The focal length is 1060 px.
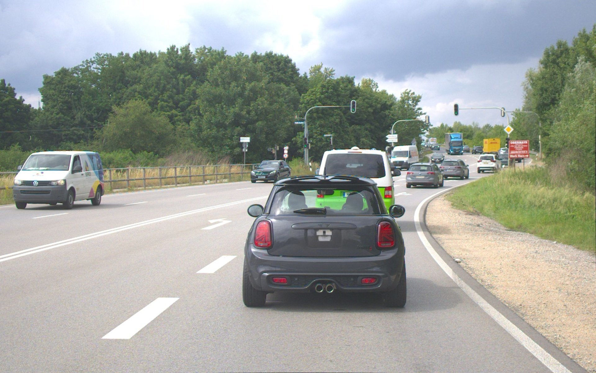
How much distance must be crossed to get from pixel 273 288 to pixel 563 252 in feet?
40.3

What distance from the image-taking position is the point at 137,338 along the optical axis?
9407 mm

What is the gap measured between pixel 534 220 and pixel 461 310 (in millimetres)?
20429

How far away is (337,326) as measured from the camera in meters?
10.2

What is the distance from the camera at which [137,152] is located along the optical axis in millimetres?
78457

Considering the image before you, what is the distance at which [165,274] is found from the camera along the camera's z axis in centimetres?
1509

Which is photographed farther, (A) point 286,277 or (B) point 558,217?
(B) point 558,217

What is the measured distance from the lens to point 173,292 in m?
13.0

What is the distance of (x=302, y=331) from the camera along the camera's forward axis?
32.3 ft

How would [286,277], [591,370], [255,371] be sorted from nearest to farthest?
[255,371], [591,370], [286,277]

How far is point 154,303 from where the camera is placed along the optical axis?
38.8 feet

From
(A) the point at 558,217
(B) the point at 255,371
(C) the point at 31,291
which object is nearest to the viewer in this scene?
(B) the point at 255,371

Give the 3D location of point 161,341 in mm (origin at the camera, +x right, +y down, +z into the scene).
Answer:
(-1170, 1367, 9236)

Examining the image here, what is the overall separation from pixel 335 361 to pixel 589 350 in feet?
8.25

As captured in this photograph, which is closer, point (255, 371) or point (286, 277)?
point (255, 371)

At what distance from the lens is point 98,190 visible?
3726 cm

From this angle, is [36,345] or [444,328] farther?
[444,328]

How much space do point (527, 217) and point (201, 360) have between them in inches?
978

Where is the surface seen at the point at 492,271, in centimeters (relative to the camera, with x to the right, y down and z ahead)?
(307, 137, 1661)

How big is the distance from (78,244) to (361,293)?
11.1 m

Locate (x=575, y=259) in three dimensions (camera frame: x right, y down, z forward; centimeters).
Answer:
(519, 141, 1971)

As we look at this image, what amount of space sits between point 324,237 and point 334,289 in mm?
708

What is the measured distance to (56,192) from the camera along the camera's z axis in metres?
35.7
